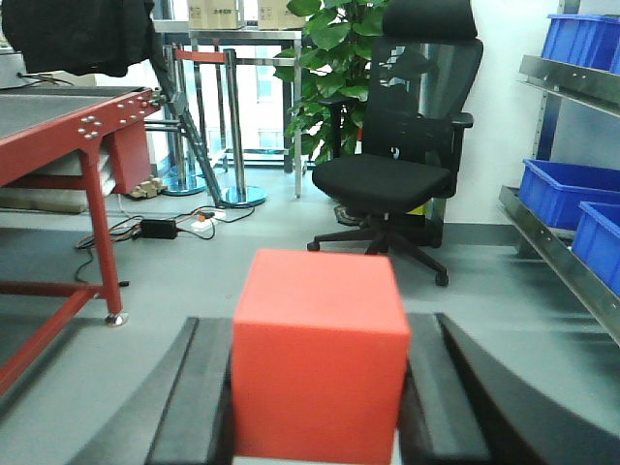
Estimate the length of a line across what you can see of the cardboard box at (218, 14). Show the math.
Real size ≈ 28.3 cm
Endpoints: (189, 14), (240, 14)
Size in pixels = 240 - 189 = 51 px
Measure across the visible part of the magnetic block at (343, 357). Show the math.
Real size ≈ 3.1 cm
Endpoints: (233, 351), (406, 361)
Size in pixels = √((406 - 233)² + (361 - 351)²) = 173 px
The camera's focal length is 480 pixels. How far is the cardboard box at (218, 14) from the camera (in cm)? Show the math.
Depth = focal length · real size / size in pixels = 480 · 28.3 / 51 = 266.4 cm
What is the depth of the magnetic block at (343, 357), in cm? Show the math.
Depth = focal length · real size / size in pixels = 480 · 3.1 / 173 = 8.6 cm
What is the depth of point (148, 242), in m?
2.441
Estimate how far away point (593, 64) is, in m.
1.496
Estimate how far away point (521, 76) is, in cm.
203.4
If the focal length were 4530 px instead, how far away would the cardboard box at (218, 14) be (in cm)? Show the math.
Depth = focal length · real size / size in pixels = 4530 · 28.3 / 51 = 2513.7 cm
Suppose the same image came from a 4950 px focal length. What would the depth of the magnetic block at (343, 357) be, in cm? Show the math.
Depth = focal length · real size / size in pixels = 4950 · 3.1 / 173 = 88.7 cm
